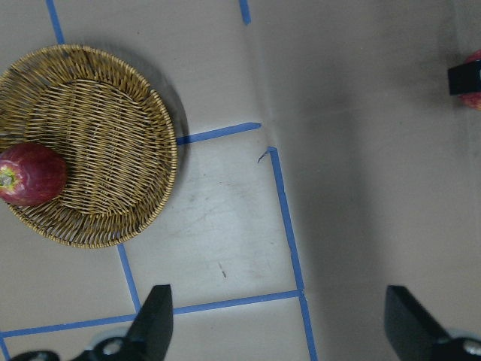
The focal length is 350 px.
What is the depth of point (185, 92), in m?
0.439
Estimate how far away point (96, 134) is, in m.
0.453
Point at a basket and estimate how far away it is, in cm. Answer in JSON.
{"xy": [72, 99], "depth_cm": 44.6}
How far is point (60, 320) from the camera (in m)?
0.517
